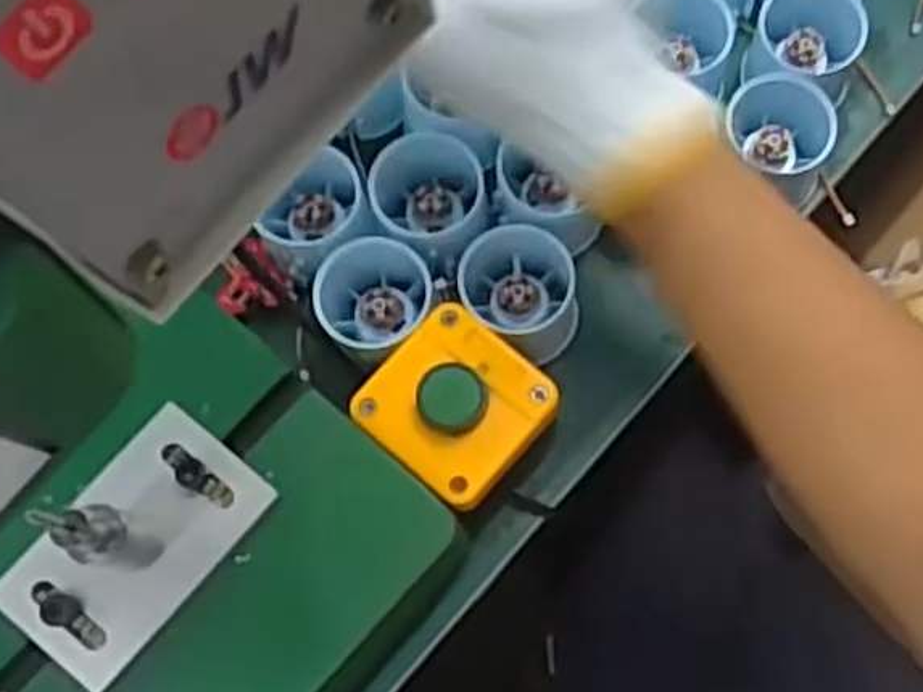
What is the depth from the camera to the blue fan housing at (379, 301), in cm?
48.6
